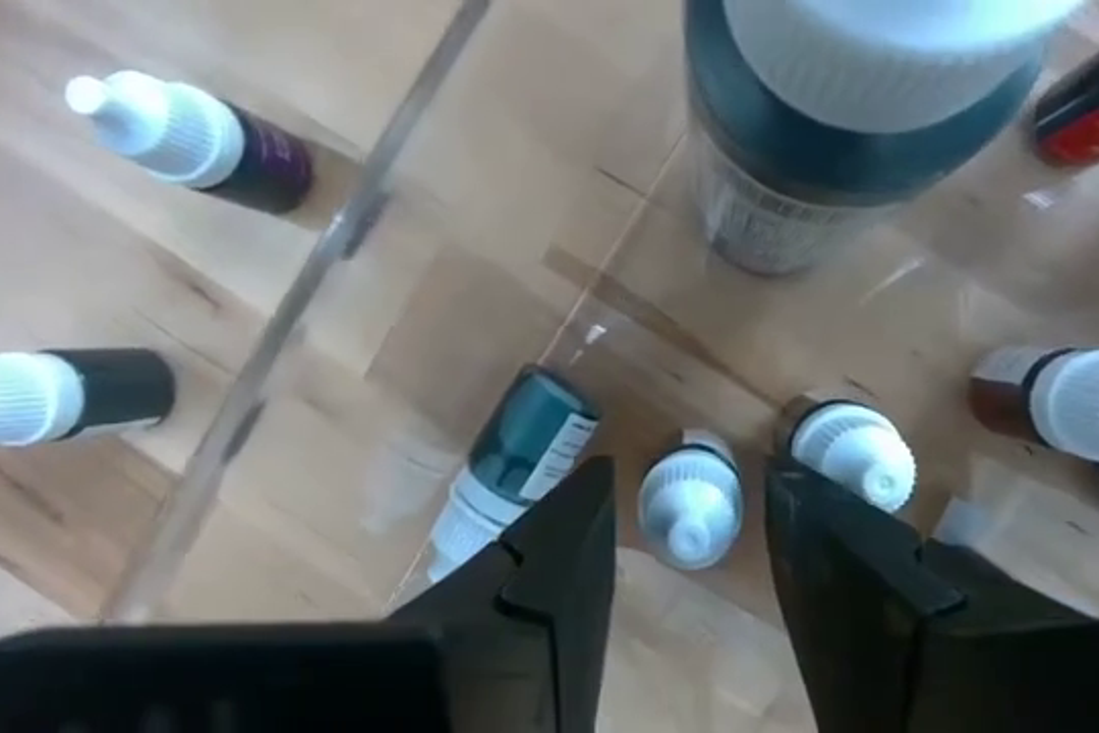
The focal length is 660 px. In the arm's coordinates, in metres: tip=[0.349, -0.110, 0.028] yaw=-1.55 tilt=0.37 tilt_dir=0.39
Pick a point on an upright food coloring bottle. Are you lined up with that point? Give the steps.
Upright food coloring bottle: pixel (688, 495)
Where the gripper would land: (695, 480)
Offset right in the image ~ -0.001 m
Offset up in the image ~ -0.001 m
Image right, in the arm's axes = (cos(yaw), sin(yaw)) = (cos(-1.55), sin(-1.55)) = (0.021, -1.000)
Image up, in the arm's axes = (-sin(yaw), cos(yaw)) = (1.000, 0.021)
Move = offset right * image right + offset up * image up = -0.001 * (0.021, -1.000) + (-0.001) * (1.000, 0.021) = (-0.001, 0.001) m
Goal = tip + move = (0.349, -0.110) + (-0.001, 0.001) = (0.348, -0.109) m
Distance to move = sqrt((-0.001)**2 + 0.001**2) = 0.001 m
Lined up (within 0.02 m)? 0.001 < 0.02, so yes
